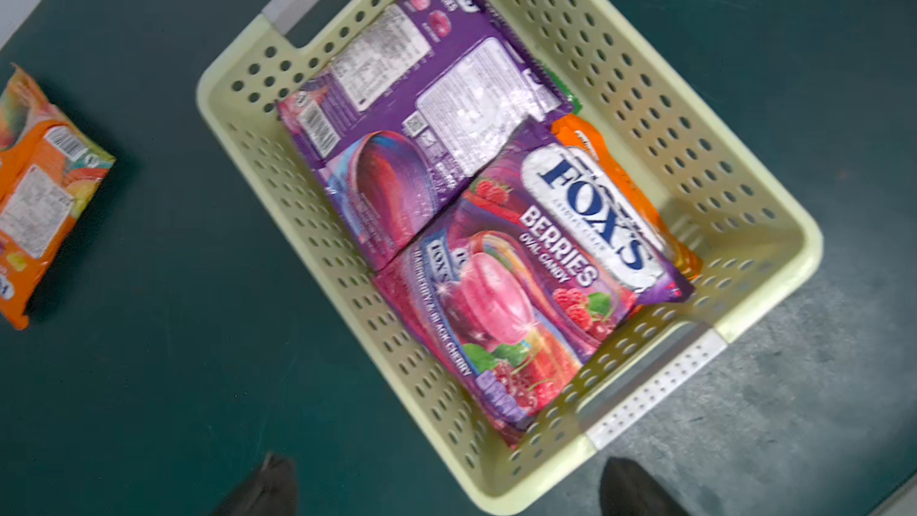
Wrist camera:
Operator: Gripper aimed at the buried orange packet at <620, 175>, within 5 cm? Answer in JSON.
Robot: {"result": false}
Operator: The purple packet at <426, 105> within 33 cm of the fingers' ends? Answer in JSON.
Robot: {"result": true}
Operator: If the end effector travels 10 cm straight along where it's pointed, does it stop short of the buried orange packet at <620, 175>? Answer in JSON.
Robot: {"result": true}
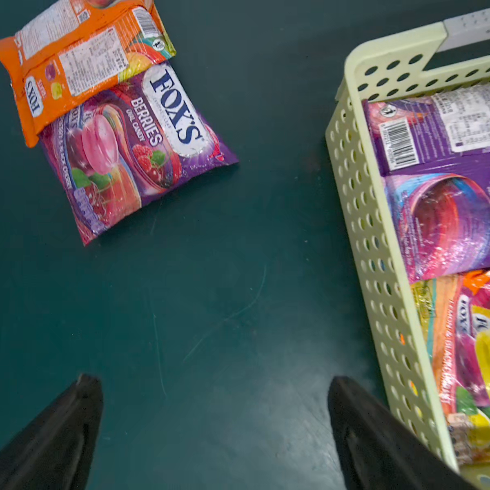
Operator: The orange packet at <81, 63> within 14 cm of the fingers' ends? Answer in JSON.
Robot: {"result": false}
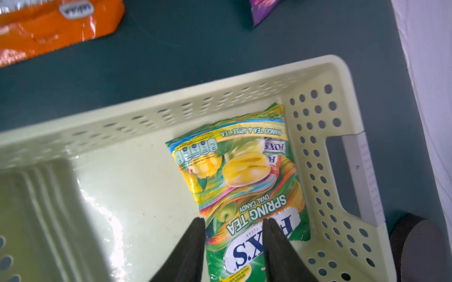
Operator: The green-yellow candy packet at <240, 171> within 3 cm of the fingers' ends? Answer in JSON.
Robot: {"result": false}
